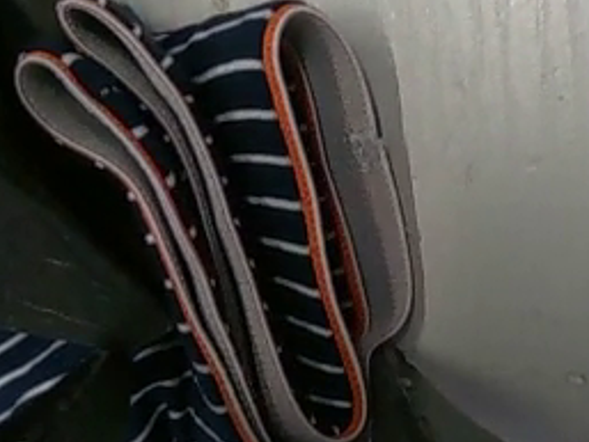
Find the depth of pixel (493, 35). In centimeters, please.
~13 centimeters
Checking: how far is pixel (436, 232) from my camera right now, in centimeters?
~14 centimeters
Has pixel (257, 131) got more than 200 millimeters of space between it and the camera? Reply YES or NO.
NO
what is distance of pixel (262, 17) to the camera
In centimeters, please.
~13 centimeters
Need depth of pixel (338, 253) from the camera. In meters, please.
~0.14 meters
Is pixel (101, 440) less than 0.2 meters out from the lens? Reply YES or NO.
YES
